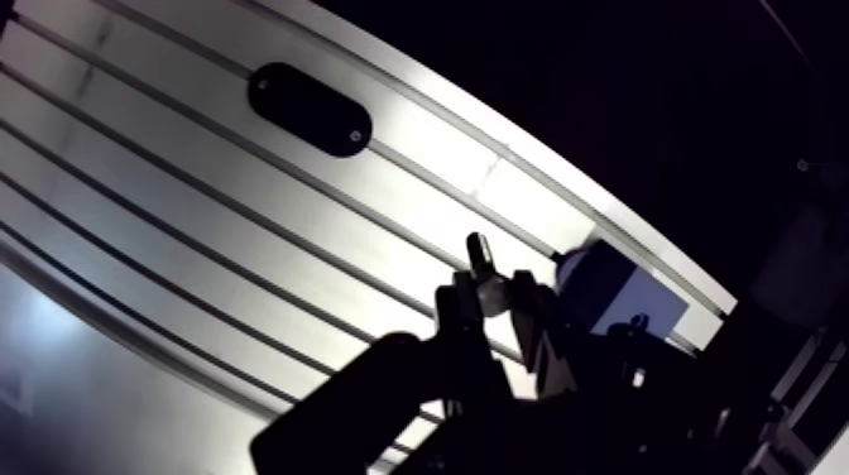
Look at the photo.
the black oval fixture at 293,101 physical width (millimeters): 43
